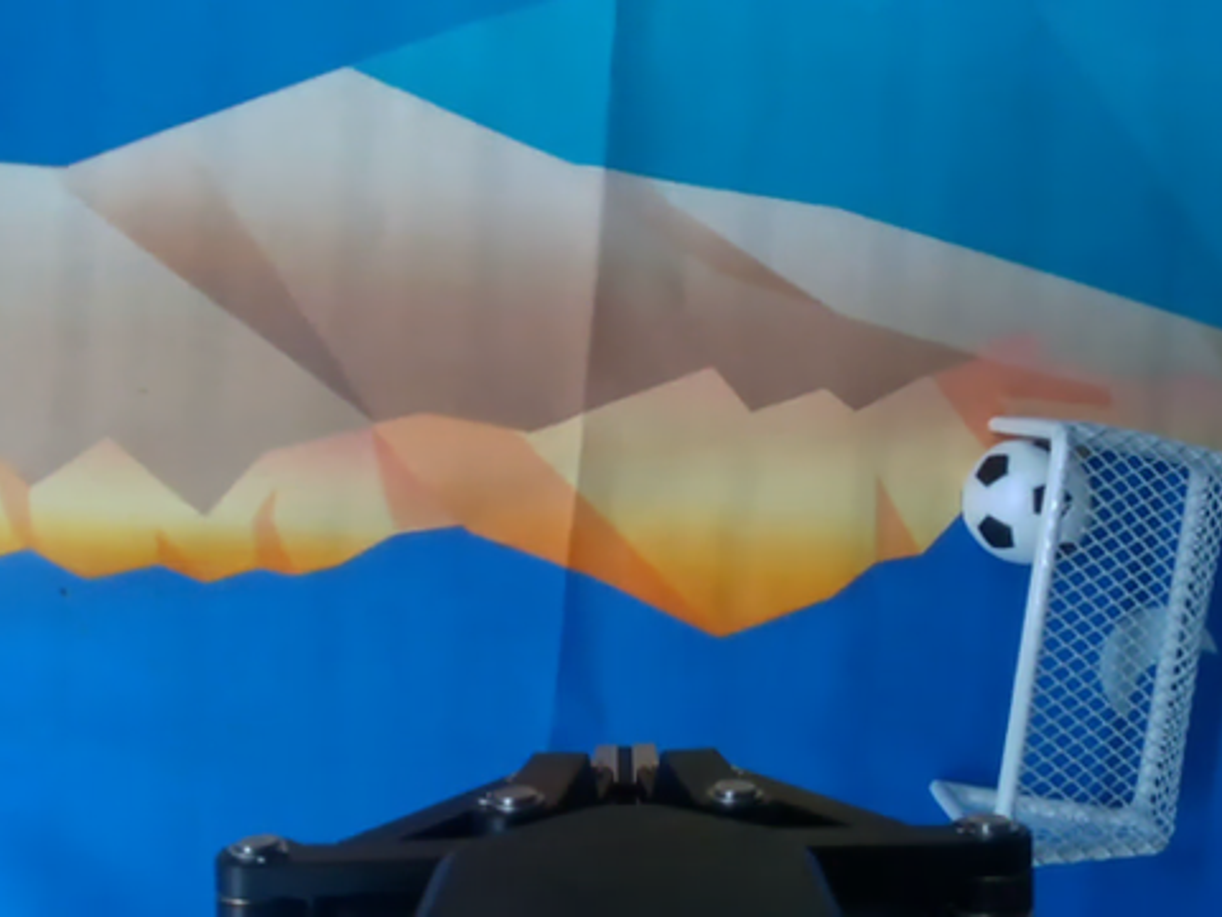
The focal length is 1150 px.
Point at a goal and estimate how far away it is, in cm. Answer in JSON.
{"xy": [1088, 785], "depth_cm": 34.2}
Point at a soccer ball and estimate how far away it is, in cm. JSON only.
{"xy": [1004, 495], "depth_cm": 31.0}
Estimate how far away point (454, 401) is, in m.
0.335
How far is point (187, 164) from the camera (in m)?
0.333
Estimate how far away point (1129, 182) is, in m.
0.336
